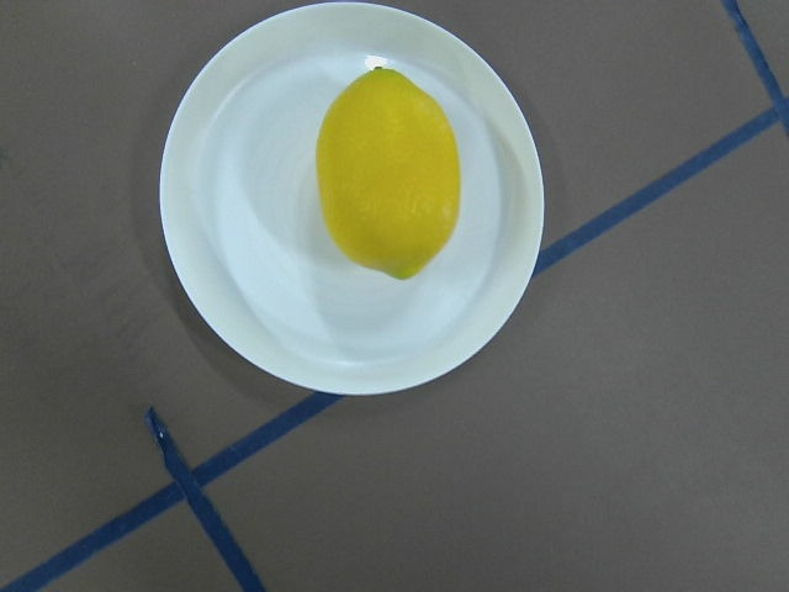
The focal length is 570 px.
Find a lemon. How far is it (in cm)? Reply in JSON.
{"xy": [390, 210], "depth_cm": 24.3}
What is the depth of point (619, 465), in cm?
31.5
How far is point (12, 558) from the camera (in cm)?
25.2
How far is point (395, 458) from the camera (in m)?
0.290
